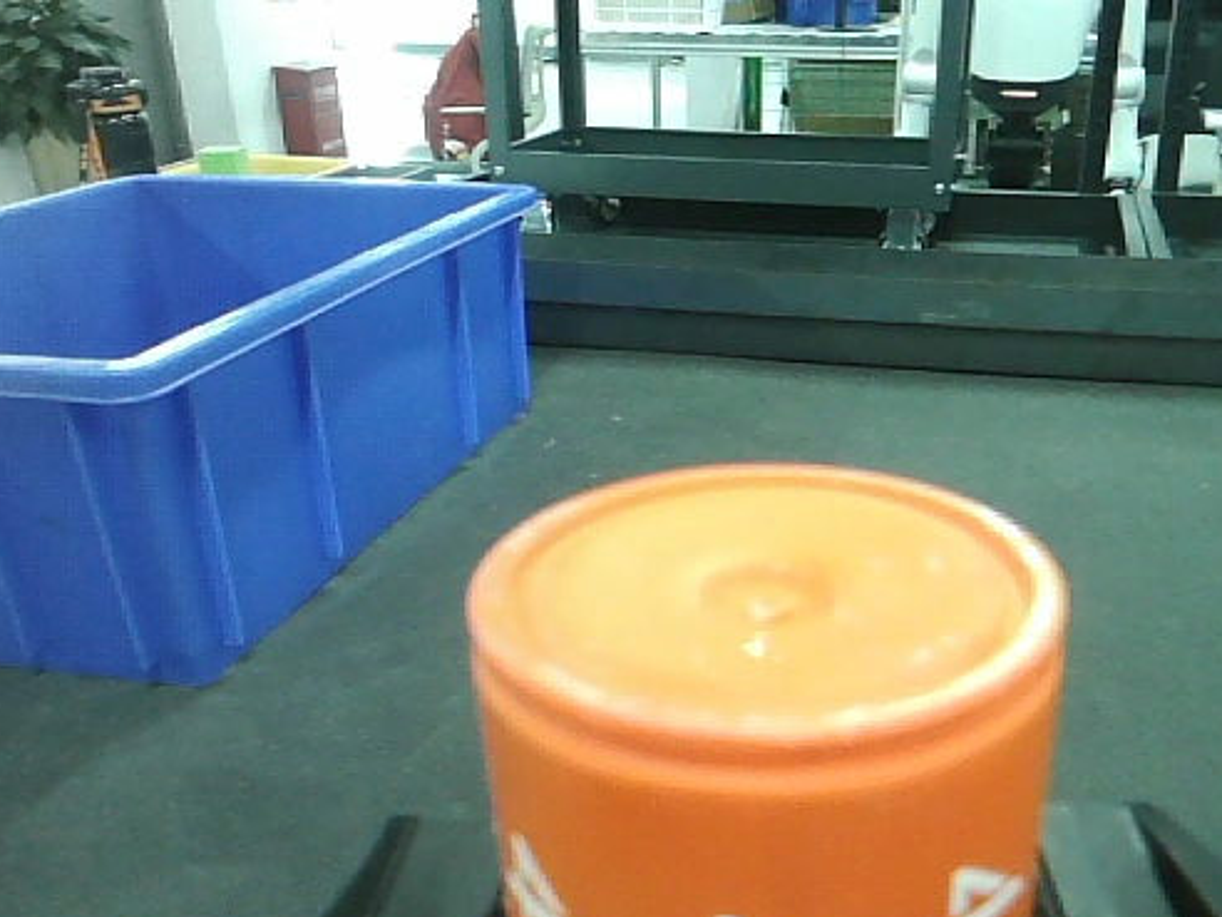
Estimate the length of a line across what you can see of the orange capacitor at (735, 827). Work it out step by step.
Physical size ≈ 3.9 cm
Edges: (497, 827), (1041, 827)
Size in the image = 1041 - 497 = 544 px
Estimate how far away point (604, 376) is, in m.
1.06
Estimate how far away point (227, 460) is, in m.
0.60
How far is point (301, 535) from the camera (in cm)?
67.8
